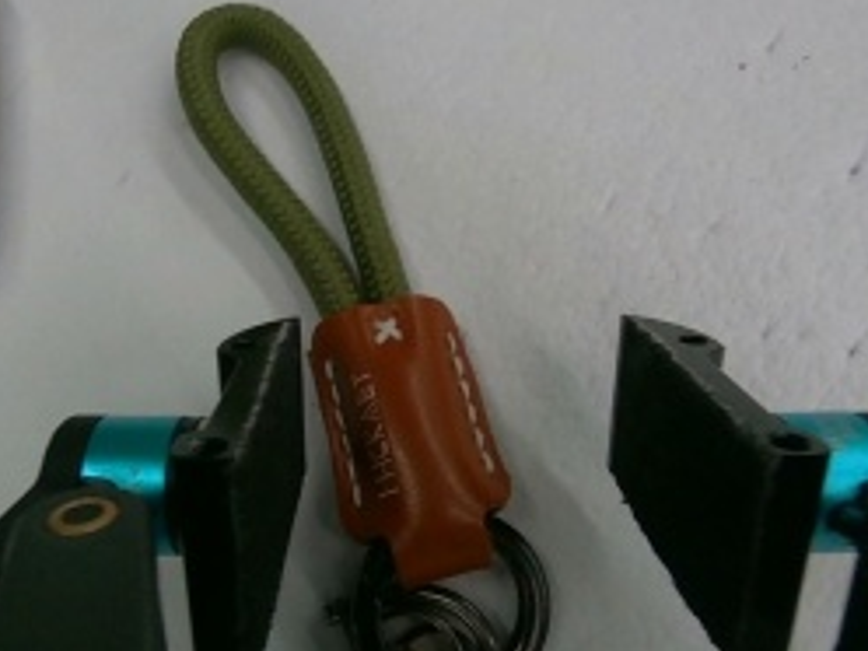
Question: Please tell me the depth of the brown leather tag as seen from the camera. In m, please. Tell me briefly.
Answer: I'd say 0.104 meters.

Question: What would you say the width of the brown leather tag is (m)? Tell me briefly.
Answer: I'd put it at 0.022 meters.

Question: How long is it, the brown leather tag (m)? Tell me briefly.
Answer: It's 0.039 meters long.

